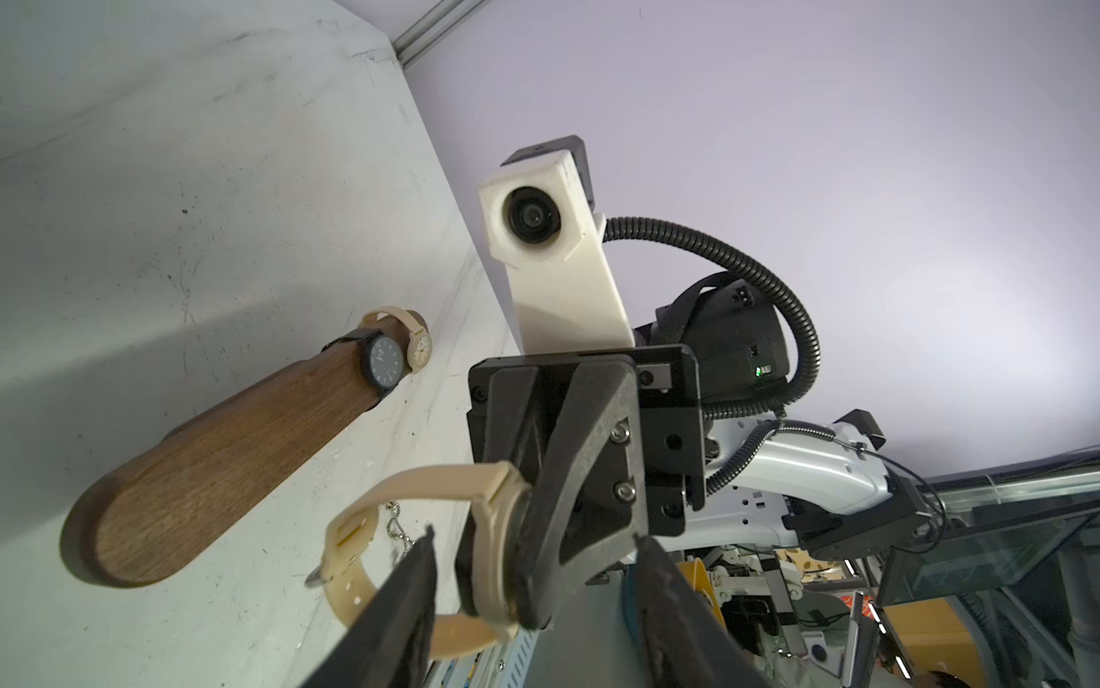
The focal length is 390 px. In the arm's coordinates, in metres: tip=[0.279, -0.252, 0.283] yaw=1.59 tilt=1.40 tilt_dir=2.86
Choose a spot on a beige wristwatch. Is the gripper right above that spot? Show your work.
Beige wristwatch: at (491, 536)
Spot straight below the gripper: (541, 557)
Error right in the picture: about -0.014 m
Error up in the picture: about 0.001 m
Picture right, in the arm's axes = (cos(yaw), sin(yaw)) = (cos(1.59), sin(1.59)) = (-0.019, 1.000)
Picture up, in the arm's axes = (-sin(yaw), cos(yaw)) = (-1.000, -0.019)
Move = error right * picture right + error up * picture up = -0.014 * (-0.019, 1.000) + 0.001 * (-1.000, -0.019) = (-0.001, -0.014) m
Target = tip + move = (0.279, -0.252) + (-0.001, -0.014) = (0.278, -0.266) m
Distance to move = sqrt((-0.001)^2 + (-0.014)^2) = 0.014 m
Lined up (within 0.02 m)? 0.014 < 0.02, so yes
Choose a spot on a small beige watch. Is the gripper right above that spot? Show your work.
Small beige watch: at (420, 346)
Spot straight below the gripper: (541, 557)
Error right in the picture: about 0.076 m, ignoring height (the point only appears left of the landing spot because of the viewpoint)
Error up in the picture: about 0.206 m
Picture right, in the arm's axes = (cos(yaw), sin(yaw)) = (cos(1.59), sin(1.59)) = (-0.019, 1.000)
Picture up, in the arm's axes = (-sin(yaw), cos(yaw)) = (-1.000, -0.019)
Move = error right * picture right + error up * picture up = 0.076 * (-0.019, 1.000) + 0.206 * (-1.000, -0.019) = (-0.207, 0.072) m
Target = tip + move = (0.279, -0.252) + (-0.207, 0.072) = (0.072, -0.180) m
Distance to move = sqrt((-0.207)^2 + 0.072^2) = 0.219 m
Lined up (within 0.02 m)? 0.219 >= 0.02, so no
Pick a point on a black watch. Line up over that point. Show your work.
Black watch: at (381, 363)
Spot straight below the gripper: (541, 557)
Error right in the picture: about 0.046 m, ignoring height (the point only appears left of the landing spot because of the viewpoint)
Error up in the picture: about 0.166 m
Picture right, in the arm's axes = (cos(yaw), sin(yaw)) = (cos(1.59), sin(1.59)) = (-0.019, 1.000)
Picture up, in the arm's axes = (-sin(yaw), cos(yaw)) = (-1.000, -0.019)
Move = error right * picture right + error up * picture up = 0.046 * (-0.019, 1.000) + 0.166 * (-1.000, -0.019) = (-0.167, 0.043) m
Target = tip + move = (0.279, -0.252) + (-0.167, 0.043) = (0.112, -0.209) m
Distance to move = sqrt((-0.167)^2 + 0.043^2) = 0.172 m
Lined up before moving (within 0.02 m)? 0.172 >= 0.02, so no
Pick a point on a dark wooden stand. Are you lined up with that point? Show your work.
Dark wooden stand: at (219, 452)
Spot straight below the gripper: (541, 557)
Error right in the picture: about -0.018 m
Error up in the picture: about 0.067 m
Picture right, in the arm's axes = (cos(yaw), sin(yaw)) = (cos(1.59), sin(1.59)) = (-0.019, 1.000)
Picture up, in the arm's axes = (-sin(yaw), cos(yaw)) = (-1.000, -0.019)
Move = error right * picture right + error up * picture up = -0.018 * (-0.019, 1.000) + 0.067 * (-1.000, -0.019) = (-0.067, -0.019) m
Target = tip + move = (0.279, -0.252) + (-0.067, -0.019) = (0.212, -0.271) m
Distance to move = sqrt((-0.067)^2 + (-0.019)^2) = 0.070 m
Lined up (within 0.02 m)? 0.070 >= 0.02, so no
